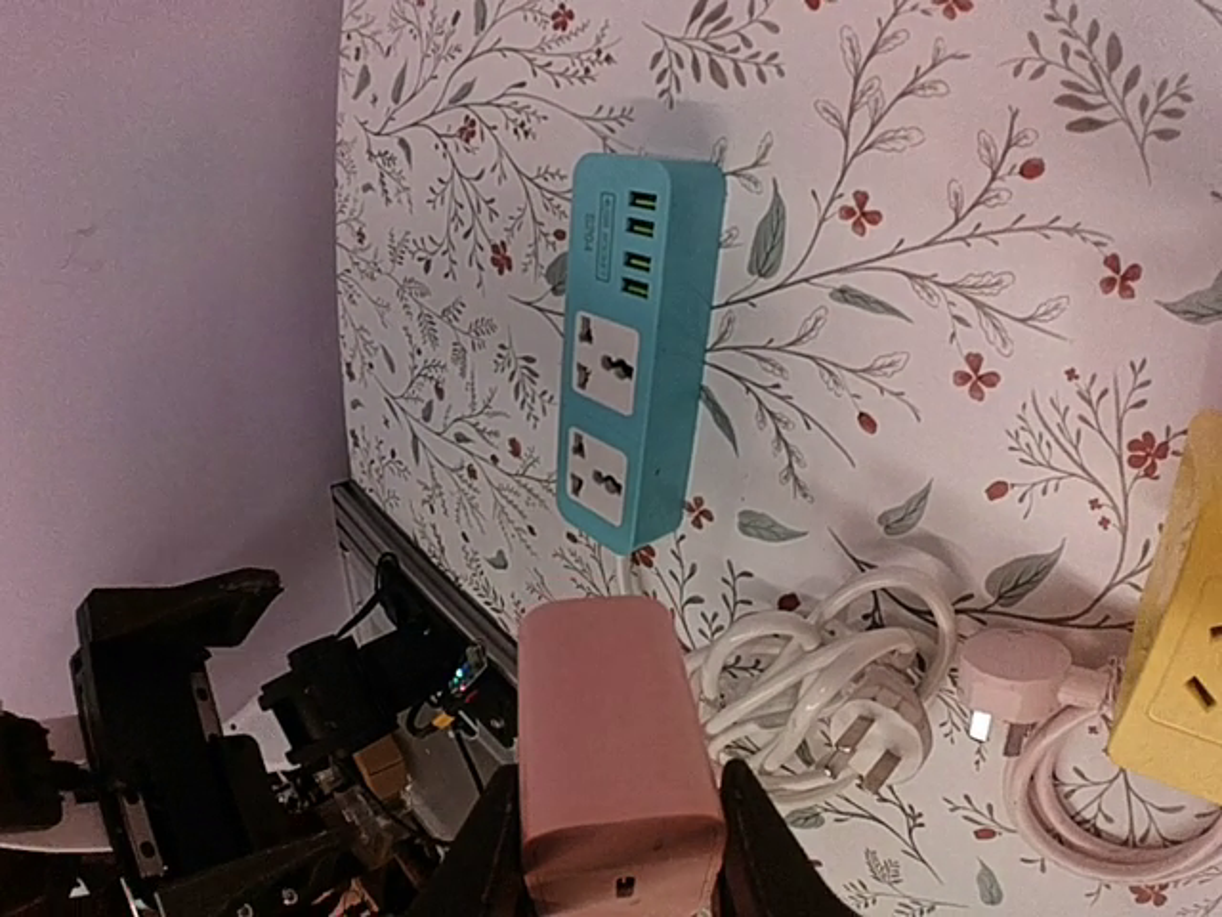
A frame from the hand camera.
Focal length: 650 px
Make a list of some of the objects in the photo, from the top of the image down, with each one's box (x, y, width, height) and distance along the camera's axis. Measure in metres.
- blue power strip: [558, 155, 168, 399]; 0.219 m
- pink power cable: [960, 629, 262, 256]; 0.152 m

